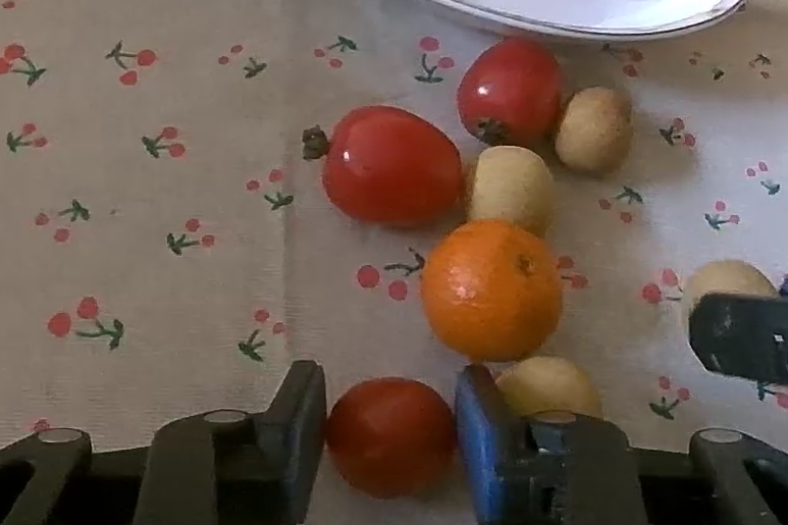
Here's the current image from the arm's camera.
Prompt: Counting pixel columns from the left edge, does the larger red tomato at pixel (391,166) sit in a lower-numbered column than the tan fruit at pixel (593,127)?
Response: Yes.

Prompt: Reading the image from its top edge downward, does the loose orange at pixel (488,287) come after the larger red tomato at pixel (391,166)?
Response: Yes.

Prompt: Sweeping the gripper from the image's right edge toward its left edge, which object does it meet first, the larger red tomato at pixel (391,166) or the tan fruit at pixel (593,127)?
Response: The tan fruit.

